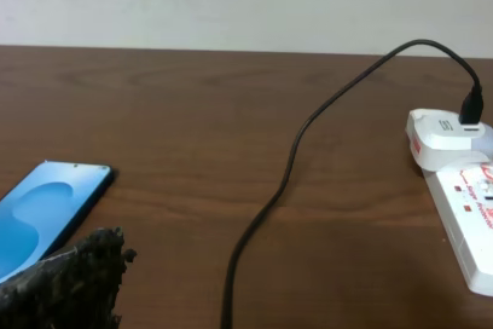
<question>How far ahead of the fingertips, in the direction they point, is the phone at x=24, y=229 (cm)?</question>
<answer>About 15.9 cm.</answer>
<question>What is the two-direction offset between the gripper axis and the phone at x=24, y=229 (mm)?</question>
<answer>Shift 213 mm to the left and 132 mm down.</answer>
